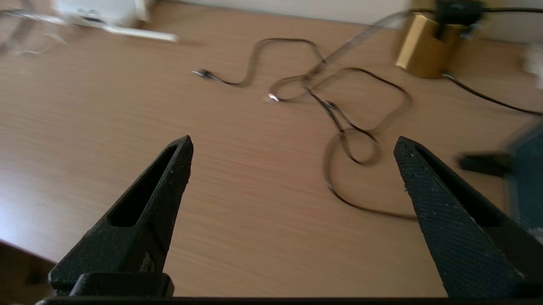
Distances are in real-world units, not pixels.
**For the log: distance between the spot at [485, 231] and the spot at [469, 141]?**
About 42.1 cm.

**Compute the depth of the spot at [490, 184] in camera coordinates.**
About 37.7 cm.

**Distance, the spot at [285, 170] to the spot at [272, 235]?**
About 9.7 cm.

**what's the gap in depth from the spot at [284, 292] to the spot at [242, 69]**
About 18.2 cm.

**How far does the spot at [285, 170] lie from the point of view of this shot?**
About 41.3 cm.

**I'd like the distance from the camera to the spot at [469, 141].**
About 41.2 cm.

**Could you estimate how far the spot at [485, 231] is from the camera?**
About 7.1 cm.

